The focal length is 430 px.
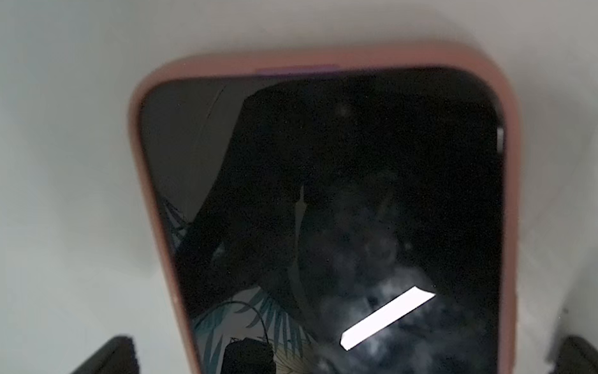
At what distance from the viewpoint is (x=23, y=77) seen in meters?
0.105

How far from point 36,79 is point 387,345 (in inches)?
3.88

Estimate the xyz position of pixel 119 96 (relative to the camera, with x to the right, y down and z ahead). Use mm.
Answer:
(-40, -20, 100)

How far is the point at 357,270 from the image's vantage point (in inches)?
3.71

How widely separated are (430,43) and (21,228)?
11.7cm

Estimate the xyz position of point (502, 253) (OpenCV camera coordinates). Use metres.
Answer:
(0.040, 0.012, 0.083)

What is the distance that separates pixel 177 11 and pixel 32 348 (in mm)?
115

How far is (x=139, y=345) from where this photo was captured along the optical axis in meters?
0.136

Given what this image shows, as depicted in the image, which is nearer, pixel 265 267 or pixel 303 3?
pixel 303 3

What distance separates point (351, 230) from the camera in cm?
9.0

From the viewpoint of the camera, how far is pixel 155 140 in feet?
0.308

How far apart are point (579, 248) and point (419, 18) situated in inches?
2.21

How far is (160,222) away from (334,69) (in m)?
0.054

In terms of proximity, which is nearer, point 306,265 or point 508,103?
point 508,103

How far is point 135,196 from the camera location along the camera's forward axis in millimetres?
112

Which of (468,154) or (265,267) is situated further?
(265,267)

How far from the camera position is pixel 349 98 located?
0.077 metres

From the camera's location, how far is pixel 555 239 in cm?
8.7

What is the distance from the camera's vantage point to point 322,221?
91mm

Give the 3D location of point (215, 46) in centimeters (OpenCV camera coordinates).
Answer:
(-1.7, -2.7, 8.8)
